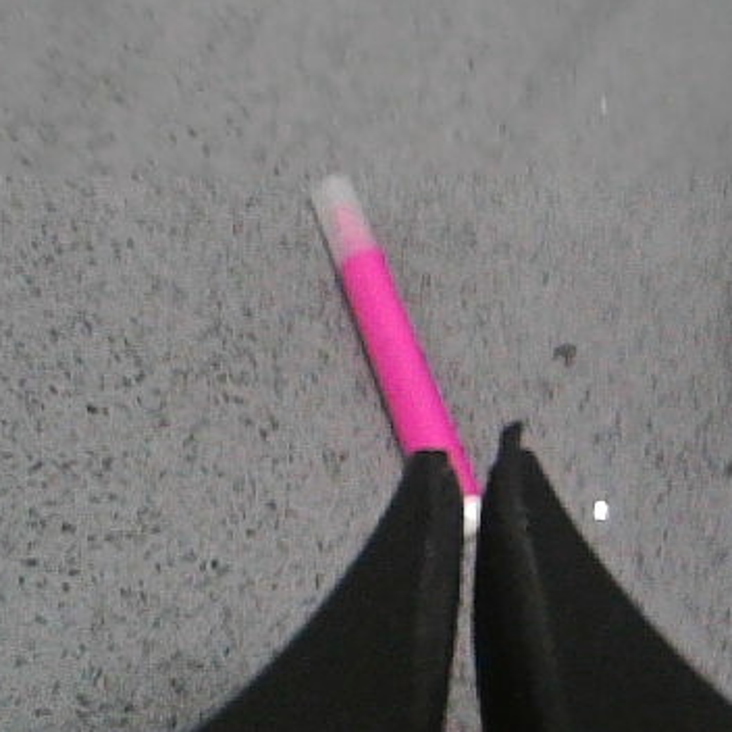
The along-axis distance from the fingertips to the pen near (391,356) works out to 17.1 centimeters.
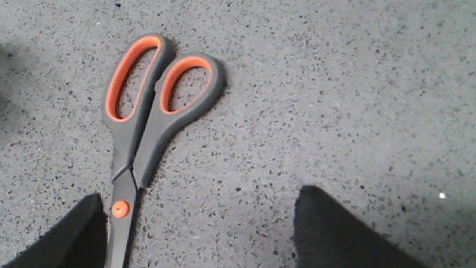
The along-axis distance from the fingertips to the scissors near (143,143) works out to 13.7 centimeters.
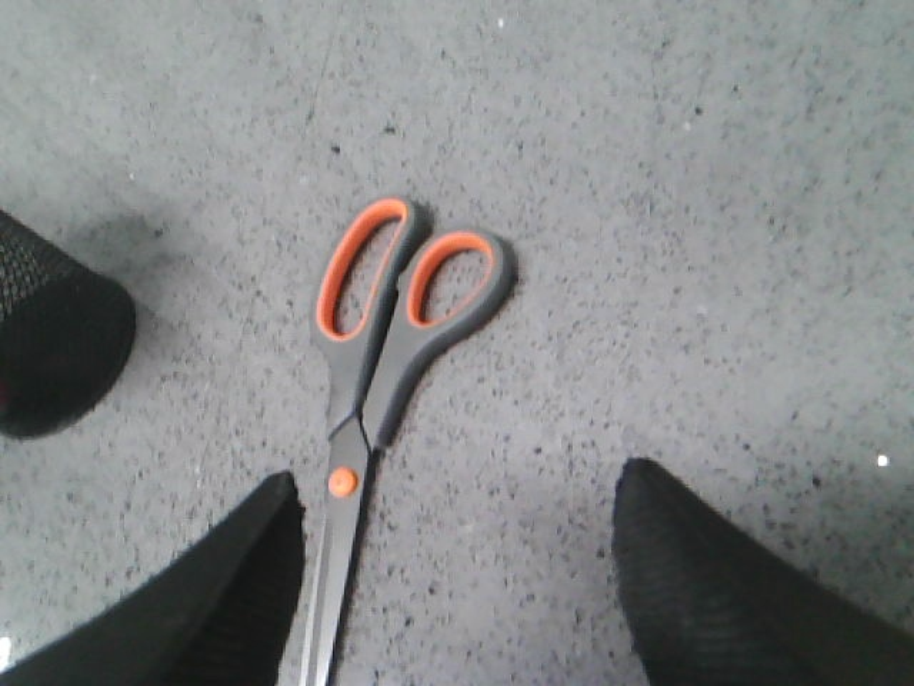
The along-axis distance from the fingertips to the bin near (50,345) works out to 17.1 centimeters.
